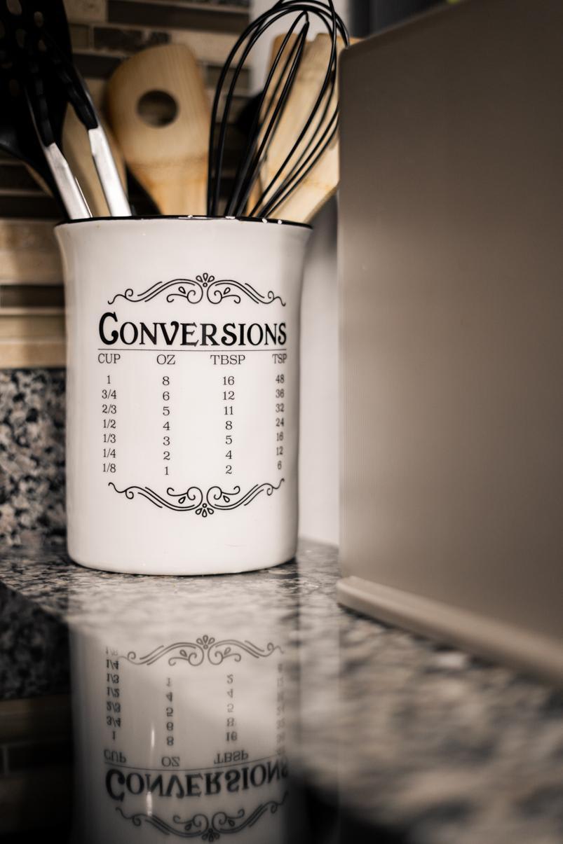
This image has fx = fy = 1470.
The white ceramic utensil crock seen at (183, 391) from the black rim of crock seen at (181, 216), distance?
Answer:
8.7 centimetres
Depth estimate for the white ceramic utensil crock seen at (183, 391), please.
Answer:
73.7 centimetres or so.
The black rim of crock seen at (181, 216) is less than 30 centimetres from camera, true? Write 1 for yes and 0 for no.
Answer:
0
